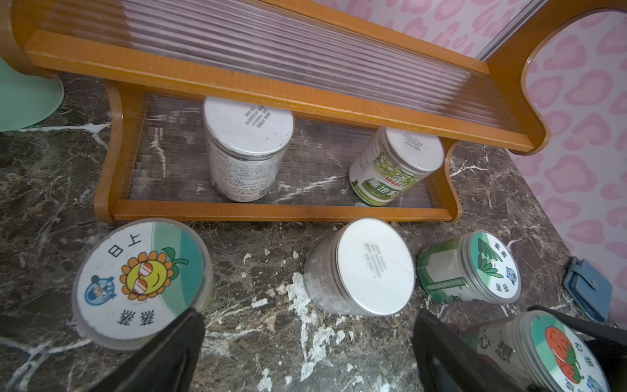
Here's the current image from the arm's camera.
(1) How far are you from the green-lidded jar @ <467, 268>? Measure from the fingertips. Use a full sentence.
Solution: Measured from the fingertips, the green-lidded jar @ <467, 268> is 26.1 centimetres away.
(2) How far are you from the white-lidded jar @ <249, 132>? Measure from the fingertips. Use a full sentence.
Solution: Measured from the fingertips, the white-lidded jar @ <249, 132> is 15.2 centimetres away.
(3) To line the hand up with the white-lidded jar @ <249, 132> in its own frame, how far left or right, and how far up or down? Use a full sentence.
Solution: It's 5.1 centimetres to the left and 4.6 centimetres up in the gripper's frame.
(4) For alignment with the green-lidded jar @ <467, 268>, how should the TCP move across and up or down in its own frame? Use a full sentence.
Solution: Move the gripper 19.5 centimetres to the right and 10.6 centimetres down.
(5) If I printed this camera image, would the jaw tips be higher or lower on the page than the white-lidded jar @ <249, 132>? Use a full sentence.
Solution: In the camera image, the jaw tips appear lower than the white-lidded jar @ <249, 132>.
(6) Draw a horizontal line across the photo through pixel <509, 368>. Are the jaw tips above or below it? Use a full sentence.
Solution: In the photo, the jaw tips are above pixel <509, 368>.
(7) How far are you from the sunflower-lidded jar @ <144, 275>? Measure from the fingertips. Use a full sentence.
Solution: Measured from the fingertips, the sunflower-lidded jar @ <144, 275> is 13.1 centimetres away.
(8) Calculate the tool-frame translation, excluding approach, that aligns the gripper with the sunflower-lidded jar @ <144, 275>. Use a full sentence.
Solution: It's 11.6 centimetres to the left and 3.1 centimetres down in the gripper's frame.
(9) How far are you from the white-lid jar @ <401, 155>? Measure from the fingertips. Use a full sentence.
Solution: Measured from the fingertips, the white-lid jar @ <401, 155> is 21.1 centimetres away.
